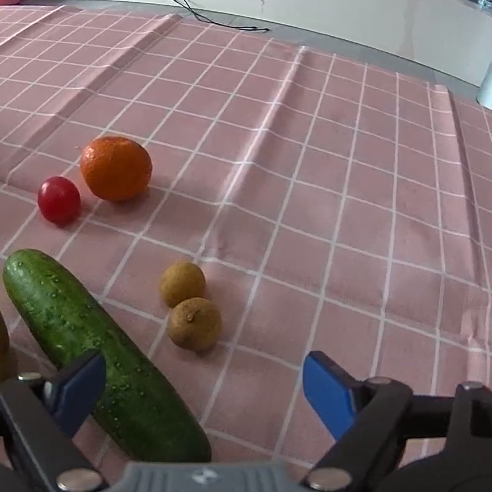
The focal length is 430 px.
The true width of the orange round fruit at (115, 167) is 4.5 cm.
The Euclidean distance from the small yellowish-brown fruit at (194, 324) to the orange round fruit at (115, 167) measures 11.1 cm.
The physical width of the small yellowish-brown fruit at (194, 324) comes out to 2.7 cm.
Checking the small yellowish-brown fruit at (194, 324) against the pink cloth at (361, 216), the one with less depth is the small yellowish-brown fruit.
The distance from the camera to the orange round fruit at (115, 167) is 25.2 cm.
